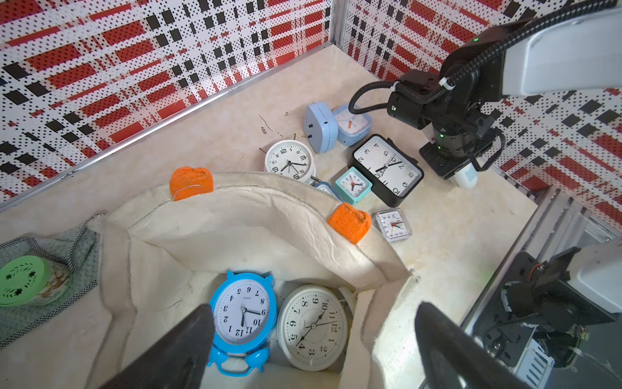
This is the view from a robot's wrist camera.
how much distance between gripper fingers and the floppy cream canvas bag at (236, 219)
[cm] Round it. Don't use digits.
Twenty centimetres.

In a straight line, how far is the blue twin-bell alarm clock at (242, 313) from the fingertips (cm)? Round it. Don't use digits.
Thirty centimetres.

